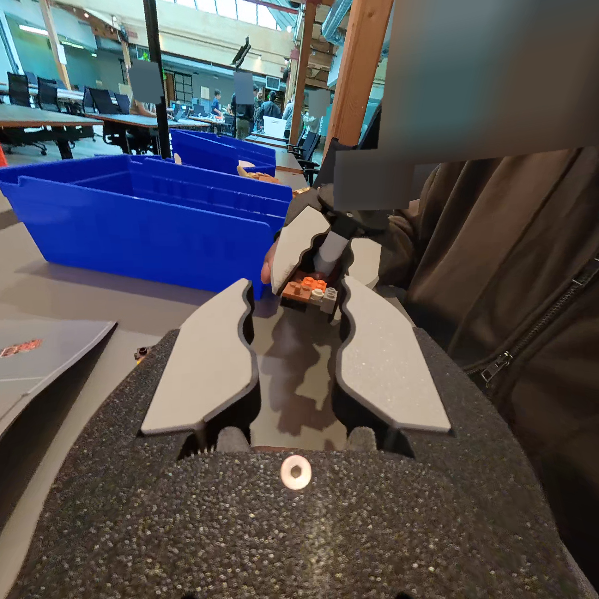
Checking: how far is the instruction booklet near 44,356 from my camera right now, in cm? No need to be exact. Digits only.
19
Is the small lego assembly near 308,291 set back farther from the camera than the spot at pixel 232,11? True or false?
false
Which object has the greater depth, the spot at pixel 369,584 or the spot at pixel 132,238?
spot at pixel 132,238
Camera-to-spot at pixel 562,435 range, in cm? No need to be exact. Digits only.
18
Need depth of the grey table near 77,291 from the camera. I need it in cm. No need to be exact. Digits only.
28
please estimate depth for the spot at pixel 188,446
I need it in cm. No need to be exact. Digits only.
6
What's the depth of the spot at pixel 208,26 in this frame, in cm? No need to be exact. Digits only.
489
